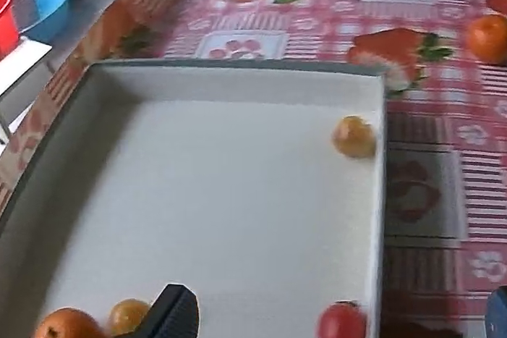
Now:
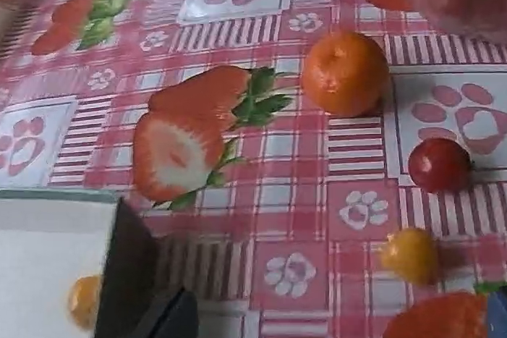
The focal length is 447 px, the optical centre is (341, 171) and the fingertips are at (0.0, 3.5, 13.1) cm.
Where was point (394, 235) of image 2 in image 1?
out of view
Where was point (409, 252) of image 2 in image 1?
out of view
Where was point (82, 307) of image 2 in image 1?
[354, 134]
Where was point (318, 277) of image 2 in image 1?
[489, 137]
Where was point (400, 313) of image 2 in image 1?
out of view
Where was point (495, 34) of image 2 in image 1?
out of view
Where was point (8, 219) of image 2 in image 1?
[259, 91]
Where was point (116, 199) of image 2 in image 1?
[380, 74]
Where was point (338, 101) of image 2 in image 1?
[492, 52]
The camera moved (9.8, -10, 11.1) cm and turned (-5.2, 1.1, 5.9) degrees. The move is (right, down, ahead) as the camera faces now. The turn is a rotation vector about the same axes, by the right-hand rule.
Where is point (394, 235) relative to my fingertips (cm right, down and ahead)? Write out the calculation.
Same point in image 1: out of view, so can't triangulate
Depth by eye ≈ 16.3 cm
Right of the camera = (x − centre x) × depth ÷ focal length = (394 − 341) × 16.3 ÷ 447 = 1.9 cm
Down from the camera = (y − centre y) × depth ÷ focal length = (235 − 171) × 16.3 ÷ 447 = 2.3 cm
Offset = (right, down, depth) − fingertips = (1.9, 2.3, 16.3) − (0.0, 3.5, 13.1) = (1.9, -1.2, 3.2) cm
Would closing now pinch that exact spot? no
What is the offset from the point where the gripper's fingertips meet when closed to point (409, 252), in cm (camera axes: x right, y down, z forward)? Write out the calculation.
Same point in image 1: out of view, so can't triangulate
Depth by eye ≈ 15.8 cm
Right of the camera = (x − centre x) × depth ÷ focal length = (409 − 341) × 15.8 ÷ 447 = 2.4 cm
Down from the camera = (y − centre y) × depth ÷ focal length = (252 − 171) × 15.8 ÷ 447 = 2.9 cm
Offset = (right, down, depth) − fingertips = (2.4, 2.9, 15.8) − (0.0, 3.5, 13.1) = (2.4, -0.6, 2.7) cm
Would closing now pinch that exact spot? no
